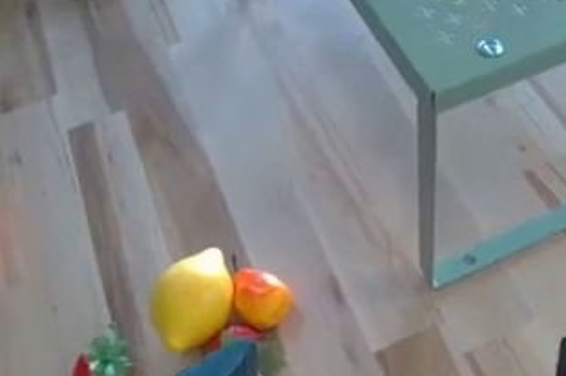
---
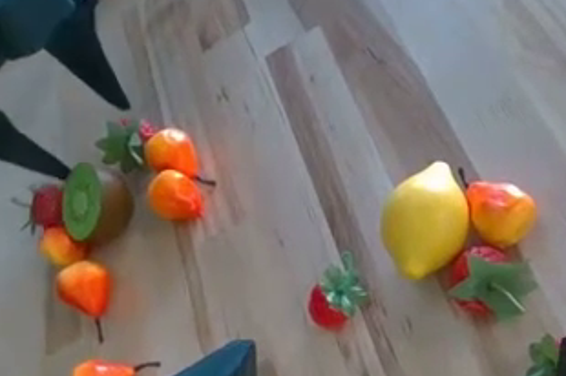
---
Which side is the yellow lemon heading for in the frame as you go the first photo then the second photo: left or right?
right
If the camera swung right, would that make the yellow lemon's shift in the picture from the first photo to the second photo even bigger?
no
